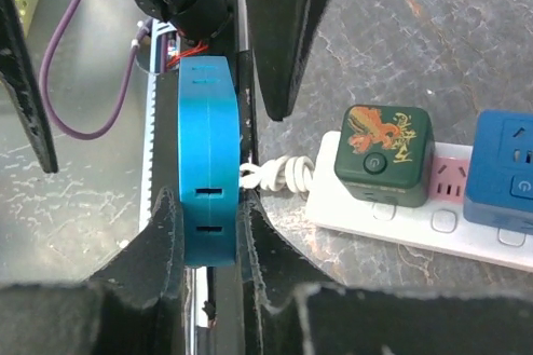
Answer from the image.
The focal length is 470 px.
**Question:** If a scanner swept across the photo starting from its right edge, which would it reach first, the blue cube adapter or the green cube @ (382, 165)?
**Answer:** the green cube

**Question:** If you trim the photo inward from its right edge, which gets cut off first, the green cube @ (382, 165) or the blue cube adapter?
**Answer:** the green cube

**Question:** If the camera focused exactly on the green cube @ (382, 165), would the blue cube adapter be blurred because it lies behind the focus or in front of the focus?
**Answer:** in front of the focus

**Question:** If a portrait-mode effect kept the foreground crisp and blurred the background, which of the blue cube adapter or the dark blue cube @ (532, 160) would end up sharper?
**Answer:** the blue cube adapter

